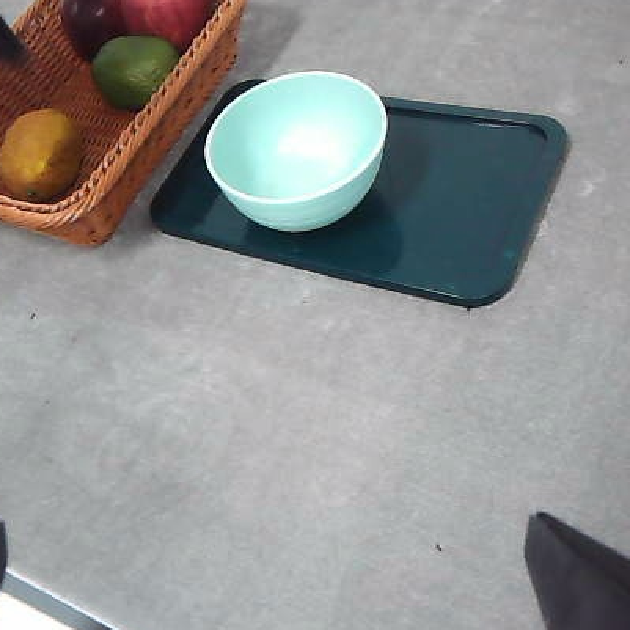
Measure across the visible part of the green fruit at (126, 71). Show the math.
Real span ≈ 6.0 cm
Opposite edges: (106, 98), (152, 37)
Span in pixels = √((152 − 106)² + (98 − 37)²) = 76 px
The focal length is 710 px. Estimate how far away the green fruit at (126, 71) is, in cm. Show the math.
Distance from the camera = focal length × real span / span in pixels = 710 × 6.0 / 76 = 56.1 cm
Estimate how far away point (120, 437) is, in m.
0.439
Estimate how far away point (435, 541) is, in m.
0.364
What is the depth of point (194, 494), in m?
0.408
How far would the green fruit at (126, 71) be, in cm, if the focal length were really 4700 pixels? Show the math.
Distance from the camera = focal length × real span / span in pixels = 4700 × 6.0 / 76 = 371.1 cm
